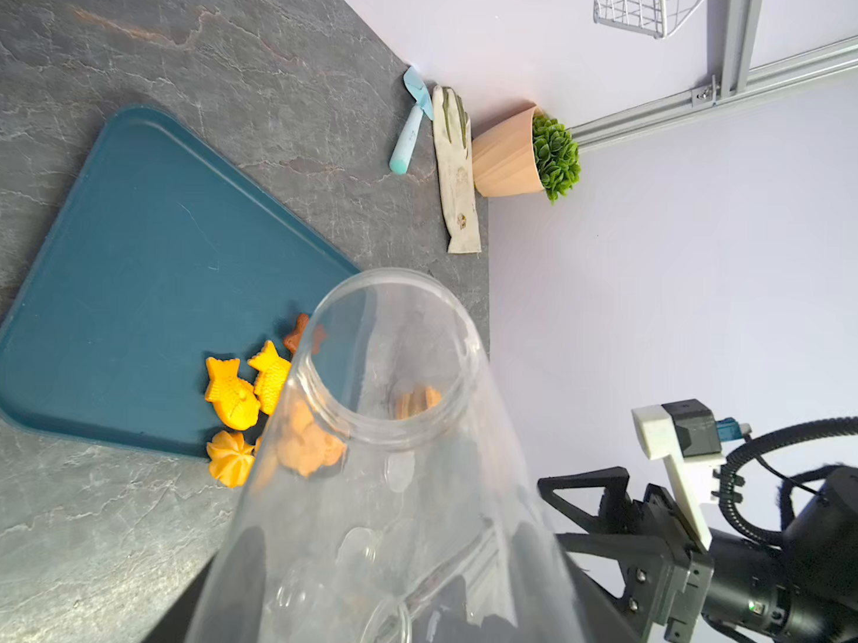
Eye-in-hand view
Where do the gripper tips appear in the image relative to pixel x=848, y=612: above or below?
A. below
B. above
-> B.
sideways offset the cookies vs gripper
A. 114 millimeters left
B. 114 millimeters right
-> A.
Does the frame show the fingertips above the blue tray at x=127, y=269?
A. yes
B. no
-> B.
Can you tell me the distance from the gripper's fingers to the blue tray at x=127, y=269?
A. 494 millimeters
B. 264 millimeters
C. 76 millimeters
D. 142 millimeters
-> B.
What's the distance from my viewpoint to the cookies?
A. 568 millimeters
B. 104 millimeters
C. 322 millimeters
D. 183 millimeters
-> C.
